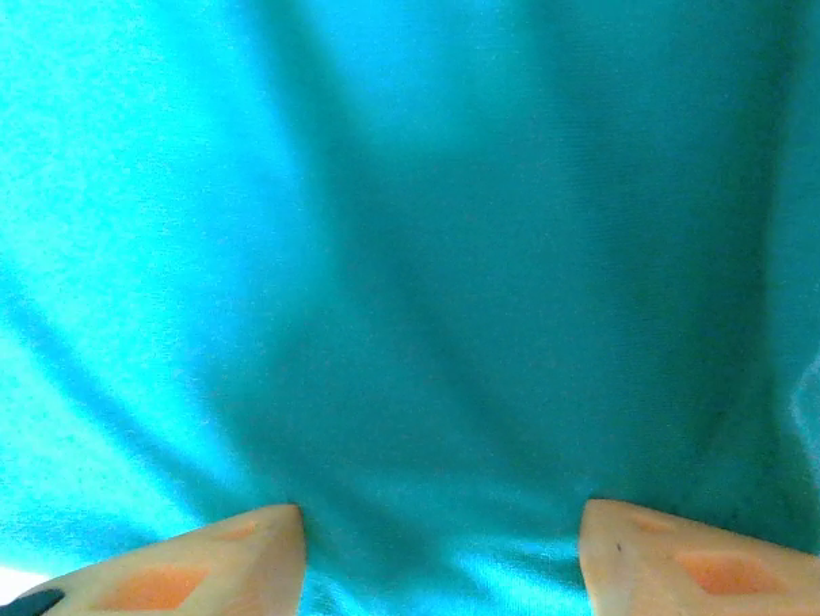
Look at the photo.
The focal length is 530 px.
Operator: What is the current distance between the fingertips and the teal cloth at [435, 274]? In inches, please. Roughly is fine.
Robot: 2in.
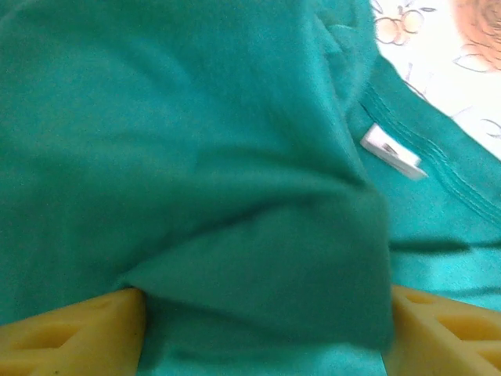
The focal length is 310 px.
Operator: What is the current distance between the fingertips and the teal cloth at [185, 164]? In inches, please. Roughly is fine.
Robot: 2in.
